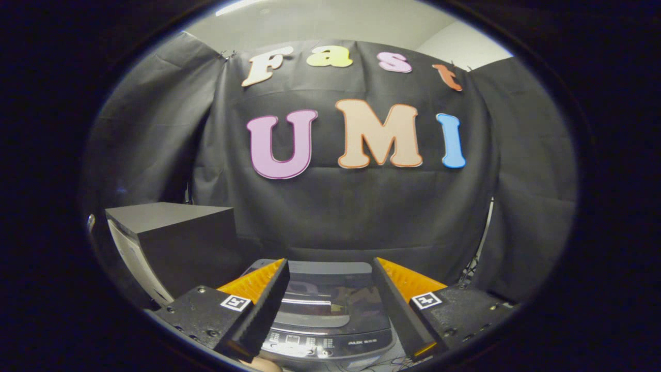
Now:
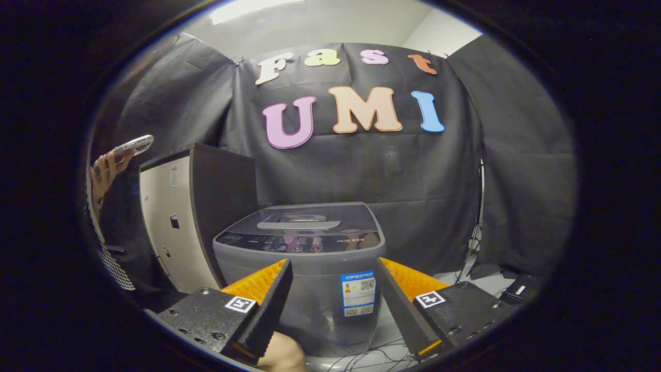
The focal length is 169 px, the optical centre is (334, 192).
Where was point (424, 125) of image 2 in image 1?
[445, 159]
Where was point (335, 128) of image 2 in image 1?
[342, 161]
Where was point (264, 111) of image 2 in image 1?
[249, 125]
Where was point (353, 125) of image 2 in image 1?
[364, 158]
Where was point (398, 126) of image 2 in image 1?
[418, 160]
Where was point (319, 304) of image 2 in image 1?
out of view
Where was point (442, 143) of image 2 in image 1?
[460, 182]
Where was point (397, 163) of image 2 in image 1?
[410, 205]
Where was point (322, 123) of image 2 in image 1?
[323, 150]
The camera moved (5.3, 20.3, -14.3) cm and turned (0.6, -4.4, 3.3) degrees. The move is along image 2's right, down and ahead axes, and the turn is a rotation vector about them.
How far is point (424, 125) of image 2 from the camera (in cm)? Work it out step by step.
In image 1: (445, 159)
Lens distortion: too large to triangulate
Depth ≈ 68.8 cm
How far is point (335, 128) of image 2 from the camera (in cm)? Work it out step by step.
In image 1: (342, 161)
Lens distortion: too large to triangulate
Depth ≈ 70.1 cm
